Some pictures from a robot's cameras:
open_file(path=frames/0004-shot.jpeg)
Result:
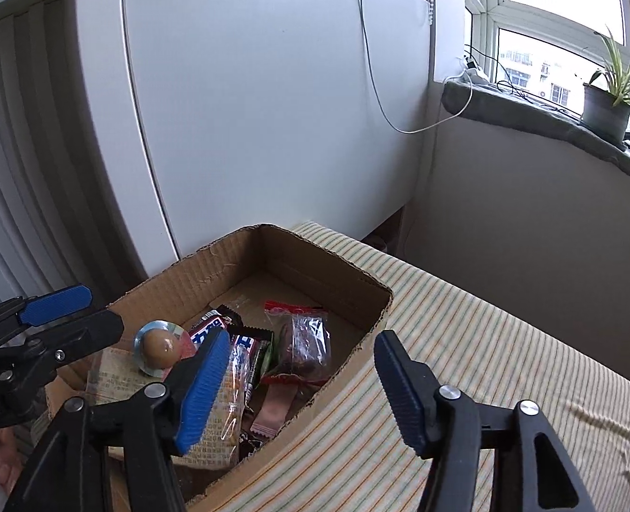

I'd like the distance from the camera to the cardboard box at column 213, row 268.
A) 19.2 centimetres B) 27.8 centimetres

B

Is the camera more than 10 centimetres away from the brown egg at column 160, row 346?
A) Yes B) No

A

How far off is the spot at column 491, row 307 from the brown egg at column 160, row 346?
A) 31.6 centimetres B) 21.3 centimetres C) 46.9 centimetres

A

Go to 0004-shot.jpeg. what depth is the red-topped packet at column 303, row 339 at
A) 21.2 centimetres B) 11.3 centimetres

A

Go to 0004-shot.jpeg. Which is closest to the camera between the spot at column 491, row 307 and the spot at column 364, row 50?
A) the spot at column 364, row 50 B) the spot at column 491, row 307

B

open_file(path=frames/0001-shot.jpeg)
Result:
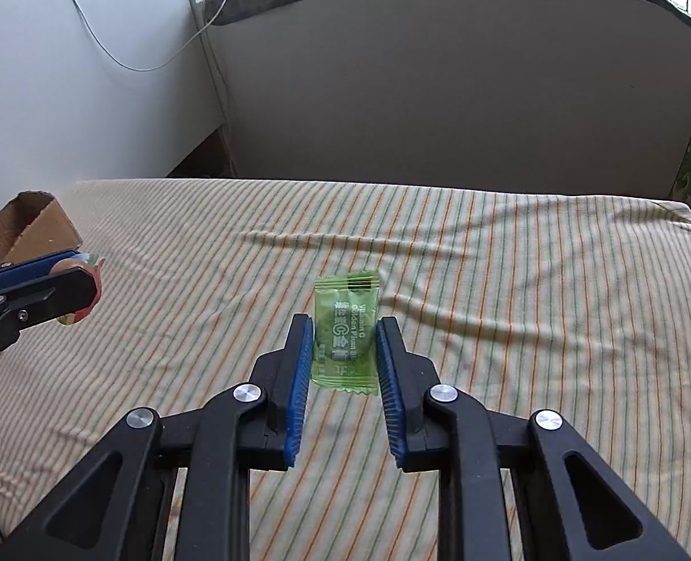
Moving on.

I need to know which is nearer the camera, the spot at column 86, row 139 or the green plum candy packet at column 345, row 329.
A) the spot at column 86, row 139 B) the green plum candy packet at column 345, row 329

B

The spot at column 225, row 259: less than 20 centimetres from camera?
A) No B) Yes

A

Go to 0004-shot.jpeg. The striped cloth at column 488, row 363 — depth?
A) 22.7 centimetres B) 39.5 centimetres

A

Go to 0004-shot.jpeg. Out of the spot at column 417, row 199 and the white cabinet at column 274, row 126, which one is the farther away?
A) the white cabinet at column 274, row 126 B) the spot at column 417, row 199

B

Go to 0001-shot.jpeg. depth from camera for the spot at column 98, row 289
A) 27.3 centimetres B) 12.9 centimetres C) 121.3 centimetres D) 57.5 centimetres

B

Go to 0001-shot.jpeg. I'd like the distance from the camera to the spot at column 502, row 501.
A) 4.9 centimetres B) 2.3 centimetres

A

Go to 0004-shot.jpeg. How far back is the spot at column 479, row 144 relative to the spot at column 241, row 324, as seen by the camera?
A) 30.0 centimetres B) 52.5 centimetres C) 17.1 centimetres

A

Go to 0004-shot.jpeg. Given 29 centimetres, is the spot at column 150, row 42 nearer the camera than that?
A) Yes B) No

A

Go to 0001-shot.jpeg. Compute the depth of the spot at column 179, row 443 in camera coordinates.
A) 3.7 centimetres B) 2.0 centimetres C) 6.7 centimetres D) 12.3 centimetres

C

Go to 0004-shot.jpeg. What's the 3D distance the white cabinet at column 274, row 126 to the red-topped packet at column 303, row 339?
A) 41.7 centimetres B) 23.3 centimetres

B

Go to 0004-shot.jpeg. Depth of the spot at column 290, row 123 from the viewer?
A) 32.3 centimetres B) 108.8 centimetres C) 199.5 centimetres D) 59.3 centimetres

A

